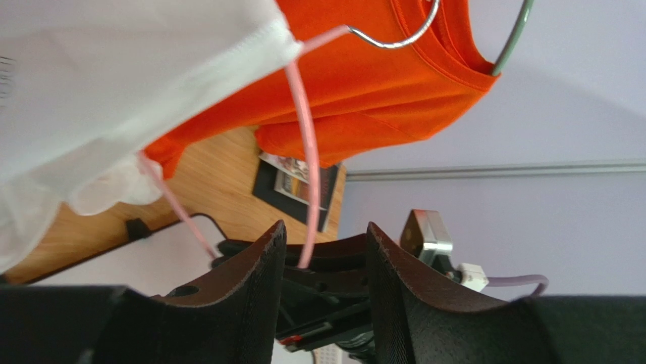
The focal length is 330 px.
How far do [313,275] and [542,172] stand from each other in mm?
865

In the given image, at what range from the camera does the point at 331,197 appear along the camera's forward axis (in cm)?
94.9

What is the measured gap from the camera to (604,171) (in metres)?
0.81

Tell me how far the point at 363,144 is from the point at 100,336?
0.41 meters

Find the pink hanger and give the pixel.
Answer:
[302,114]

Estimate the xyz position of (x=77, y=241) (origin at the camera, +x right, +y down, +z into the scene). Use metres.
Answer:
(-0.301, 0.068, 0.390)

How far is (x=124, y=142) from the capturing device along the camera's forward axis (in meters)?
0.19

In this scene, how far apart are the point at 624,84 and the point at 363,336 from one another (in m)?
0.65

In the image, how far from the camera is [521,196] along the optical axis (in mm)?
883

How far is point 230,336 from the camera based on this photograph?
62 millimetres

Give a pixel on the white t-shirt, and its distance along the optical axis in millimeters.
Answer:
(114, 76), 176 millimeters

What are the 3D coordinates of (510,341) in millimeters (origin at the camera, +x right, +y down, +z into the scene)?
(21, 18, 37)

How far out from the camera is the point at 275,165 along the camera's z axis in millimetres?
710

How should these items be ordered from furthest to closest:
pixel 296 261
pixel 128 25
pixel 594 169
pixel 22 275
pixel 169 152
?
pixel 594 169, pixel 169 152, pixel 22 275, pixel 296 261, pixel 128 25

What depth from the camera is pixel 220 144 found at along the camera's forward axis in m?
0.60

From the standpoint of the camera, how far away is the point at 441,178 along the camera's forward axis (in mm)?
994

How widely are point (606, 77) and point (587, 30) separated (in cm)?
13.2

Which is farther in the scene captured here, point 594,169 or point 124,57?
point 594,169

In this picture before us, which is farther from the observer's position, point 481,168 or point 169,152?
point 481,168
